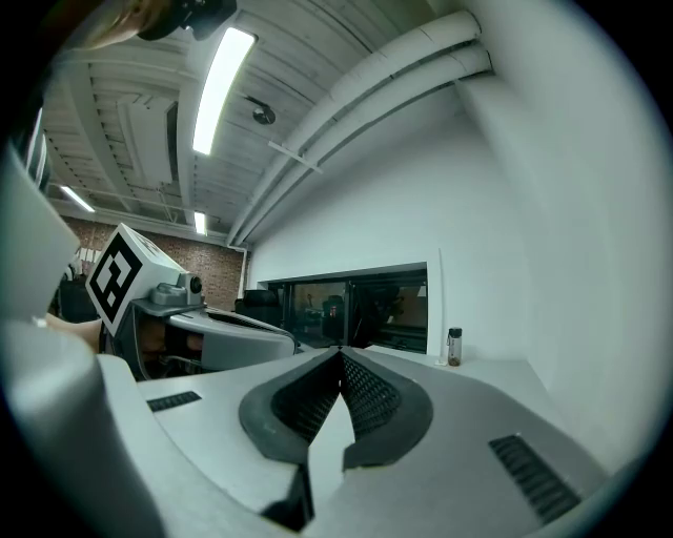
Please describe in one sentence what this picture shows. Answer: A wide-angle view past a grey gripper shows a small bottle with a dark cap on a white surface, a second grey device bearing a black-and-white marker at left, and a room with white walls, a dark window and overhead pipes.
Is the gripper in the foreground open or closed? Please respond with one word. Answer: Closed
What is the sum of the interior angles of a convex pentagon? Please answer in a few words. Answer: 540 degrees
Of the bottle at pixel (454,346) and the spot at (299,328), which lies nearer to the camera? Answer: the bottle at pixel (454,346)
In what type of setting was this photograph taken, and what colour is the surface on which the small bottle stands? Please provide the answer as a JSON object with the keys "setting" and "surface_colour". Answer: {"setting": "indoor room", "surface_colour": "white"}
